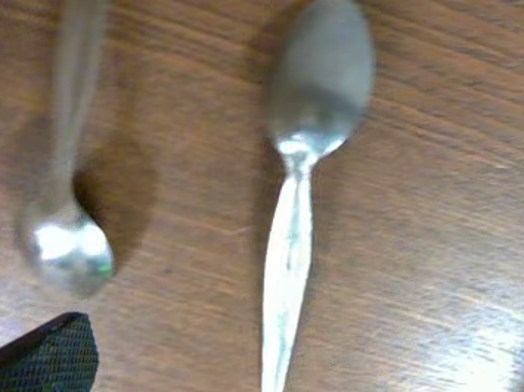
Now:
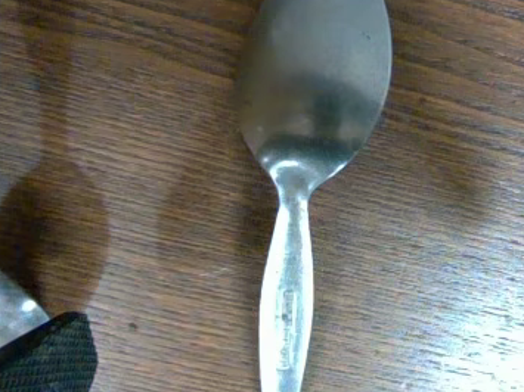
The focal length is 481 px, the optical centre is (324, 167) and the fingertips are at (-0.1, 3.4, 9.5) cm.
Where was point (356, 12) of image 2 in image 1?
[349, 42]
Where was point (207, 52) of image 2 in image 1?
[243, 65]
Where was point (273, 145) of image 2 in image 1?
[285, 135]
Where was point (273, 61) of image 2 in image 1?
[289, 74]
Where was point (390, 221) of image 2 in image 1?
[369, 198]
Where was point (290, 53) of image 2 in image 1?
[302, 67]
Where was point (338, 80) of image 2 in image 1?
[335, 87]
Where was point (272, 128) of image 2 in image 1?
[285, 123]
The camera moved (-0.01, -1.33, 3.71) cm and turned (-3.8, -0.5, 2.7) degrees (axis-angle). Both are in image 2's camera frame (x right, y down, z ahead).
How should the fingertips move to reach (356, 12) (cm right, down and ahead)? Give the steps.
Match in image 1: (349, 42)
Lens distortion: small
Corrected for the turn = (349, 42) rotated by (3.8, 0.5, -2.7) degrees = (347, 6)
Parallax in x = 347 - 356 = -9 px, too small to triangulate
Depth by eye ~ 8.7 cm
Right of the camera = (x - centre x) * depth / focal length = (356 - 324) * 8.7 / 481 = 0.6 cm
Down from the camera = (y - centre y) * depth / focal length = (12 - 167) * 8.7 / 481 = -2.8 cm
From the fingertips = (right, down, depth) - fingertips = (0.6, -2.8, 8.7) - (-0.1, 3.4, 9.5) = (0.7, -6.2, -0.8) cm
Between the fingers? no
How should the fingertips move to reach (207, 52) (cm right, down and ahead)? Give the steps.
Match in image 1: (243, 65)
Lens distortion: small
Corrected for the turn = (243, 65) rotated by (3.8, 0.5, -2.7) degrees = (240, 35)
Parallax in x = 240 - 207 = 33 px
Pixels from centre = 240 - 324 = -84 px
Depth = (focal length * move right - pixels from centre * move ahead) / parallax = (481 * (-0.01) - (-84) * 3.71) / 33 = (-4.81 - (-311.64)) / 33 = 306.83 / 33 = 9.3 cm
Right of the camera = (x - centre x) * depth / focal length = (207 - 324) * 9.3 / 481 = -2.3 cm
Down from the camera = (y - centre y) * depth / focal length = (52 - 167) * 9.3 / 481 = -2.2 cm
From the fingertips = (right, down, depth) - fingertips = (-2.3, -2.2, 9.3) - (-0.1, 3.4, 9.5) = (-2.2, -5.6, -0.2) cm
Between the fingers? no
